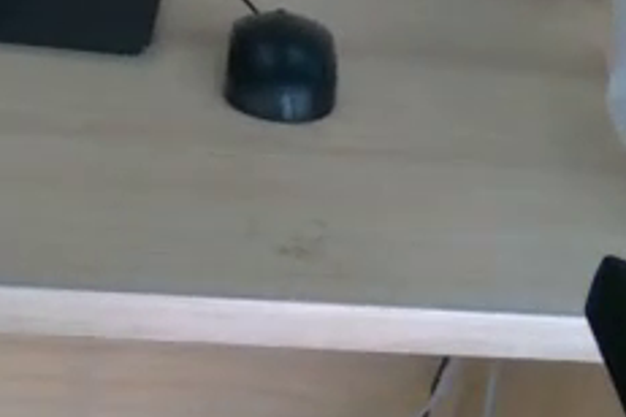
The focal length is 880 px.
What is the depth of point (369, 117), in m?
0.377
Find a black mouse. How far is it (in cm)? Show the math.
Pixel: (280, 82)
Opposite edges: (228, 67), (337, 67)
Apparent size = 337 - 228 = 109 px
Real size ≈ 4.7 cm
Depth = focal length * real size / apparent size = 880 * 4.7 / 109 = 37.9 cm
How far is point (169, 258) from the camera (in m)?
0.277
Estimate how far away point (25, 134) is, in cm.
33.0
